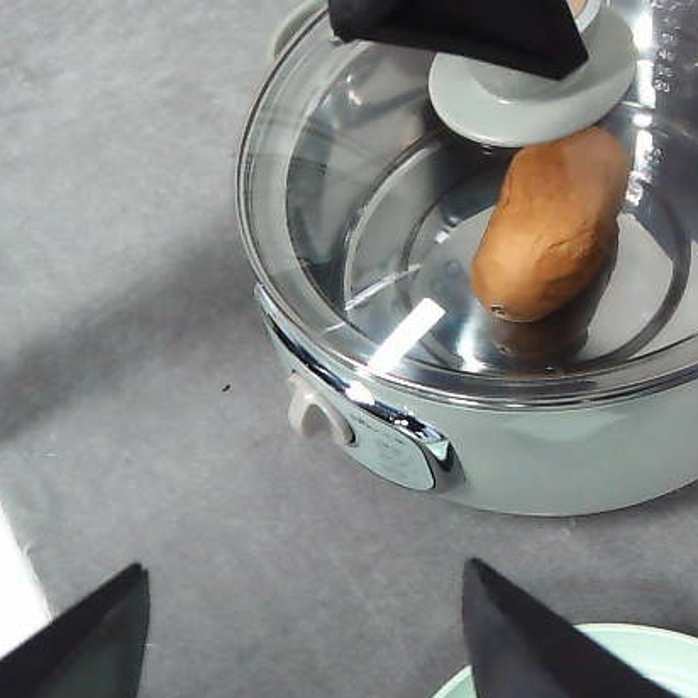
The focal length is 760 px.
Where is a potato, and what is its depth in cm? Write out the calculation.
Pixel: (549, 238)
Edges: (498, 203), (613, 246)
Size in pixels = sqrt((613 - 498)**2 + (246 - 203)**2) = 123 px
Physical size ~ 5.3 cm
Depth = focal length * physical size / size in pixels = 760 * 5.3 / 123 = 32.7 cm
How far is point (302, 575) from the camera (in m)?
0.390
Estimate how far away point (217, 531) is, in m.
0.413
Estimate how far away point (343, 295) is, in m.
0.394
